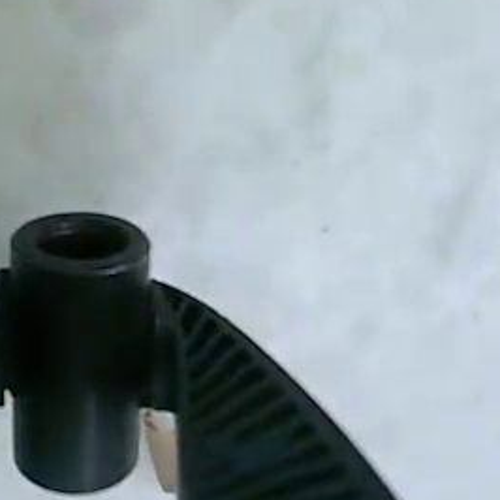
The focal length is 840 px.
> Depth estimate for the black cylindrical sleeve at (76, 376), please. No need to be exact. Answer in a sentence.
The black cylindrical sleeve at (76, 376) lies at roughly 12 centimeters from the camera.
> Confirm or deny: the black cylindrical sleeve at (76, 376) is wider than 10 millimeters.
yep
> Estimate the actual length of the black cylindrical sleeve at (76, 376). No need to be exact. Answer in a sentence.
The maximum extent of the black cylindrical sleeve at (76, 376) is roughly 4 centimeters.
